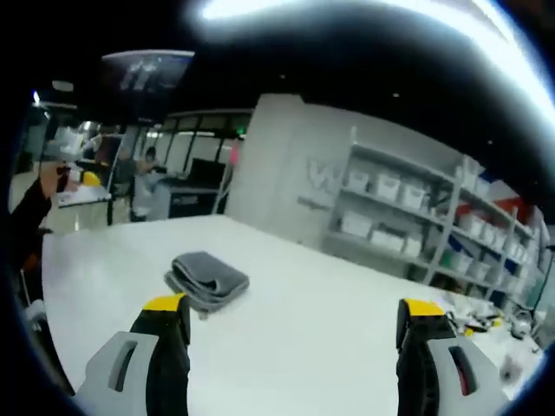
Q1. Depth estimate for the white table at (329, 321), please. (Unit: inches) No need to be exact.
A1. Approx. 18 inches.

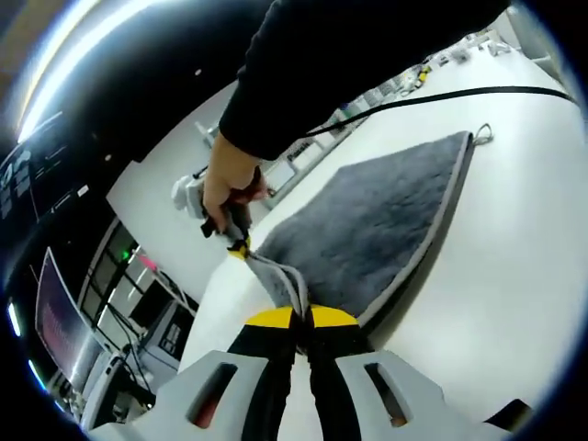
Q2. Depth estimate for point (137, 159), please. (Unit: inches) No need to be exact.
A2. Approx. 80 inches.

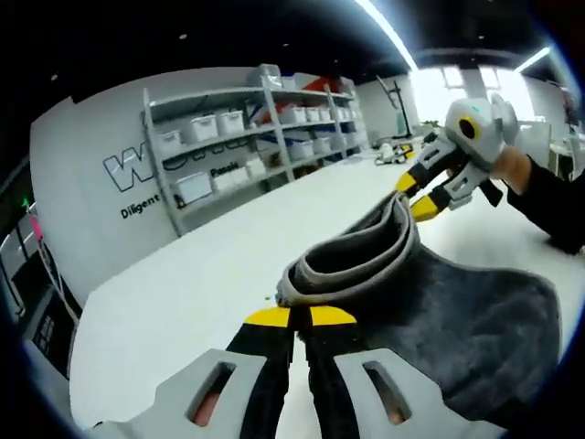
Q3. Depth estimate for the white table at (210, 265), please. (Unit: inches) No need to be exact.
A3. Approx. 17 inches.

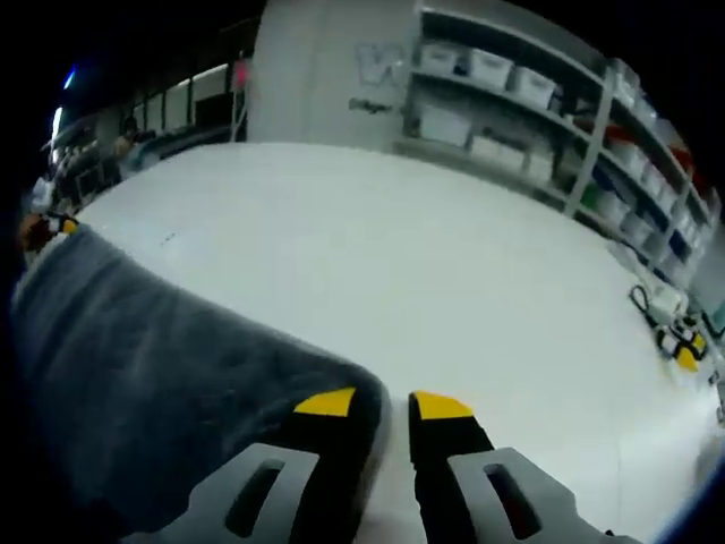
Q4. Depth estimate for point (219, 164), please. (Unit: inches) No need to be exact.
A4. Approx. 17 inches.

